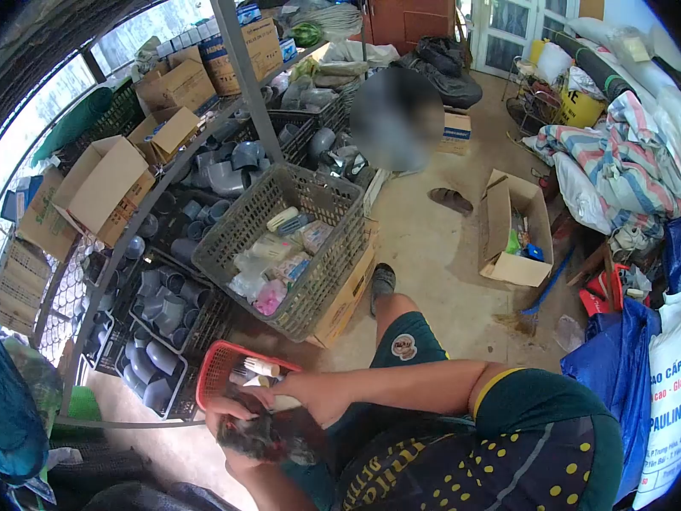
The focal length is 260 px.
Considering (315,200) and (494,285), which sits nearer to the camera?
(315,200)

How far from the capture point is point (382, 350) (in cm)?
60.9

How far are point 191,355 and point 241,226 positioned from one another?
581 mm

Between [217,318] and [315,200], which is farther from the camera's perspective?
[217,318]

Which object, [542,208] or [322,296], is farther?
[542,208]

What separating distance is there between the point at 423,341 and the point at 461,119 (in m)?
1.55

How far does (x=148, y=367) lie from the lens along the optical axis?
0.80 meters

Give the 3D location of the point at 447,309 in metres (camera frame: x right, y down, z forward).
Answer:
(0.503, 0.250, 1.135)

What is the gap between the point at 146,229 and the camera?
1.06 metres

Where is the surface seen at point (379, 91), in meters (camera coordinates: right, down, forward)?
(0.273, -1.133, 1.541)

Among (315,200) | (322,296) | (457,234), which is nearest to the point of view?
(322,296)

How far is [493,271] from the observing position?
103.7 cm

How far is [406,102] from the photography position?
1542 mm

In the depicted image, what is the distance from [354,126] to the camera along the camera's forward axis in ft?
4.85

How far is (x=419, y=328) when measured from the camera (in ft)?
2.01

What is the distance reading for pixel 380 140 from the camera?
1479 millimetres

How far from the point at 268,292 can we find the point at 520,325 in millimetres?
1137

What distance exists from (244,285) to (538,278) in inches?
49.20

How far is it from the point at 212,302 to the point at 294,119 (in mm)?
1061

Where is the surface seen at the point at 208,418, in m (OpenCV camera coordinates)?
(-0.154, 0.191, 0.235)

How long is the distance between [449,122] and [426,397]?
1710 millimetres

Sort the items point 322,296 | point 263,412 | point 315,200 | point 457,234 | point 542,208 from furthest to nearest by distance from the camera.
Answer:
point 457,234 > point 542,208 > point 315,200 > point 322,296 > point 263,412

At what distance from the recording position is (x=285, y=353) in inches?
45.49
